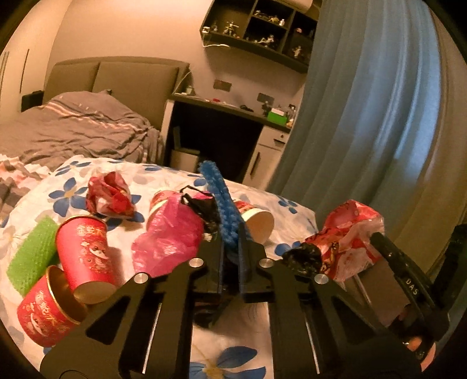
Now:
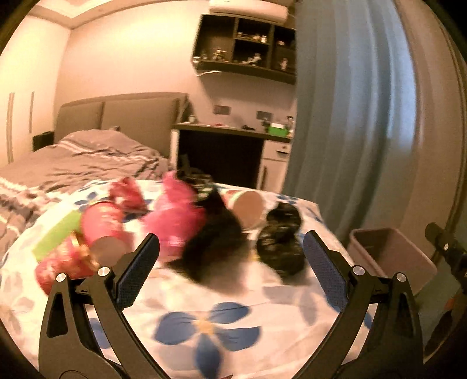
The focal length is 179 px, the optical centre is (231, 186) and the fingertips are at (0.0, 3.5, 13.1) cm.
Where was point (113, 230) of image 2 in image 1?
[97, 269]
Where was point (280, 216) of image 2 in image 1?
[304, 259]
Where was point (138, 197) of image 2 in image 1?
[124, 202]
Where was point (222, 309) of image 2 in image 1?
[230, 353]
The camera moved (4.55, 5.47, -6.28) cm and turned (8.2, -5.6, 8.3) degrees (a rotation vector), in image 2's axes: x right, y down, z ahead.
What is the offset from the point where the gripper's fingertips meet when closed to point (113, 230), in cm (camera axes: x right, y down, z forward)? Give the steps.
Match in image 1: (97, 269)
Lens distortion: too large to triangulate
Depth by eye ≈ 17.8 cm
Right of the camera ≈ -14.4 cm
Down from the camera ≈ 5.4 cm
From the fingertips = (right, down, depth) - fingertips = (-14.4, 5.4, 17.8) - (0.0, 3.5, 13.1) = (-14.4, 1.9, 4.7) cm
If I closed now, would that point be between the fingertips? no
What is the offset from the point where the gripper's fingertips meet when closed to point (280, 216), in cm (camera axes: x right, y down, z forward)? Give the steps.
Match in image 1: (304, 259)
Lens distortion: too large to triangulate
Depth by eye ≈ 22.3 cm
Right of the camera ≈ 6.4 cm
Down from the camera ≈ 3.9 cm
From the fingertips = (right, down, depth) - fingertips = (6.4, 3.9, 22.3) - (0.0, 3.5, 13.1) = (6.4, 0.4, 9.2) cm
If I closed now, would that point be between the fingertips? no
